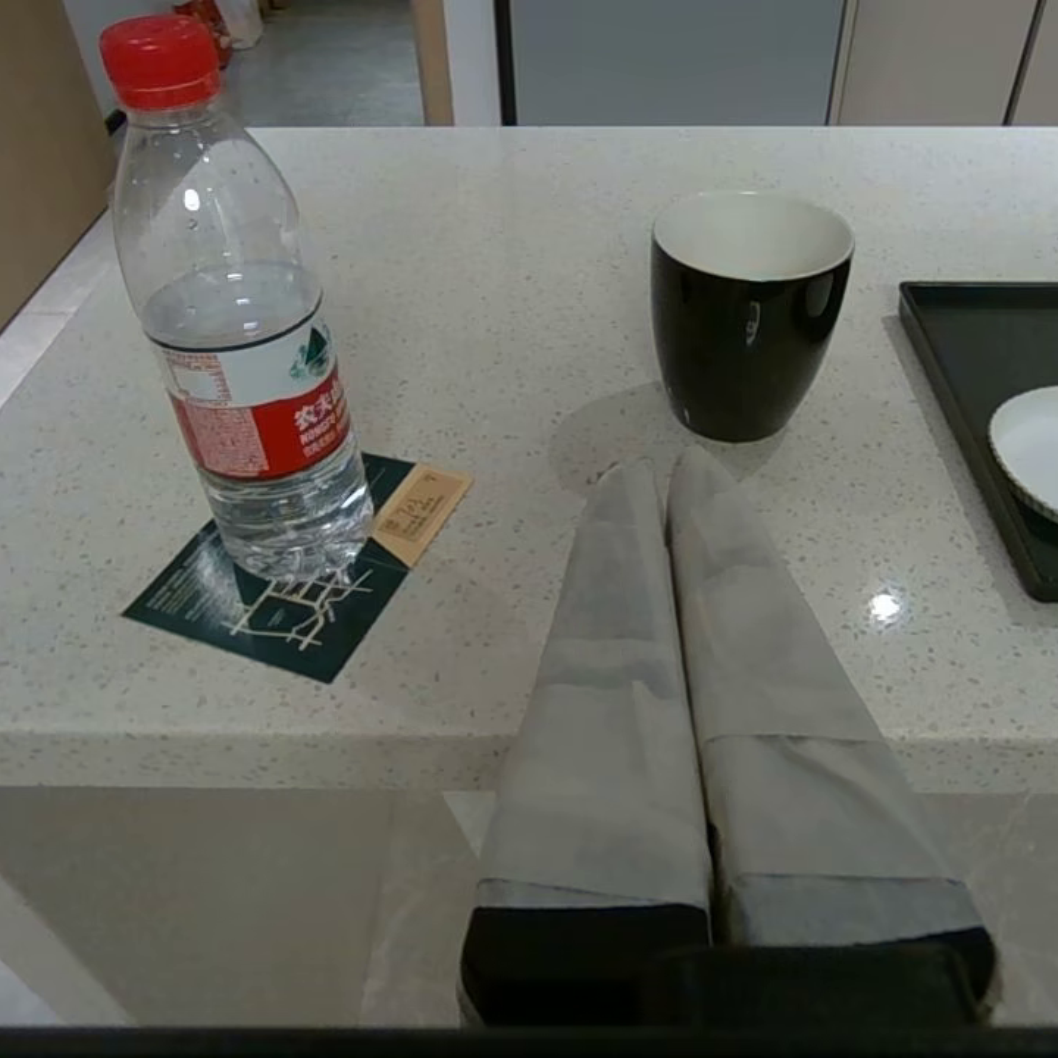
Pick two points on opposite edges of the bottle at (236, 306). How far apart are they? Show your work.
Actual span ≈ 6.1 cm
Opposite edges: (144, 334), (319, 283)
Apparent span = sqrt((319 - 144)^2 + (334 - 283)^2) = 182 px
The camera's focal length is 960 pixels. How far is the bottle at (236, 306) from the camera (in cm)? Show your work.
Depth = focal length * actual span / apparent span = 960 * 6.1 / 182 = 32.2 cm
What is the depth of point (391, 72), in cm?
379.4
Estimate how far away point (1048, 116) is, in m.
1.946
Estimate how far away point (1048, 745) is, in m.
0.353
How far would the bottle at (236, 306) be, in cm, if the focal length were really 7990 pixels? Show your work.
Depth = focal length * actual span / apparent span = 7990 * 6.1 / 182 = 267.8 cm
